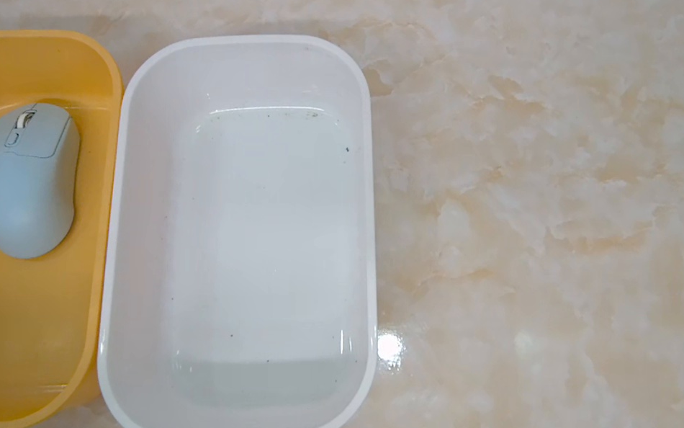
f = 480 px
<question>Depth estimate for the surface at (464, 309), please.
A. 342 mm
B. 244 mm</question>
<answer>A</answer>
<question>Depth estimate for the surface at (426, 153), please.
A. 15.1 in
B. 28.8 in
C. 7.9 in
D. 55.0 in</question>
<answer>A</answer>
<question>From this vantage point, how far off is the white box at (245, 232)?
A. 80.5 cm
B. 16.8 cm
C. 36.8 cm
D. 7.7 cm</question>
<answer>C</answer>
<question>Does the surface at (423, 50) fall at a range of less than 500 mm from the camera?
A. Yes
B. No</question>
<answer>A</answer>
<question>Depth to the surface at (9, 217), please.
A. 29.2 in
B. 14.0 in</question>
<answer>B</answer>
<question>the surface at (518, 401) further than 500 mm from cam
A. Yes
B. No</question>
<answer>B</answer>
